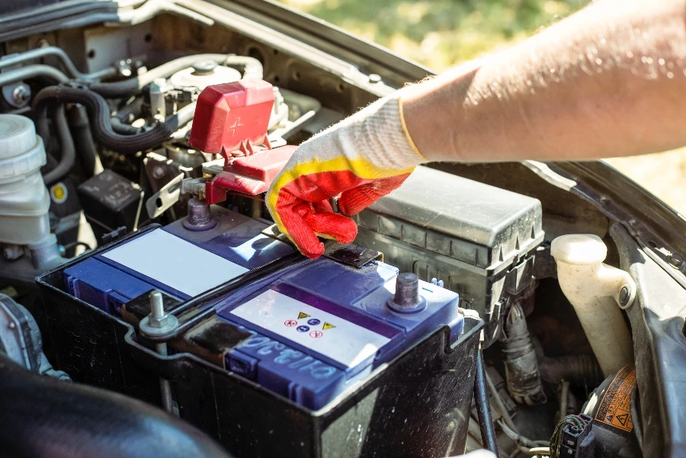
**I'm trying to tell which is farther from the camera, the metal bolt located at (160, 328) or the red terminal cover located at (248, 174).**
That's the red terminal cover.

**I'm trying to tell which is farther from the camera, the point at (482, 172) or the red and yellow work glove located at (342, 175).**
That's the point at (482, 172).

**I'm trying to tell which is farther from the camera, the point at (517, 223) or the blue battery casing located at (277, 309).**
That's the point at (517, 223).

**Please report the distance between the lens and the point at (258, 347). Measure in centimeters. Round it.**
Its depth is about 70 centimeters.

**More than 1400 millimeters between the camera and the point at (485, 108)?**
No.

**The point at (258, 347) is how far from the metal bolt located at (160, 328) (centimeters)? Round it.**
6 centimeters or so.

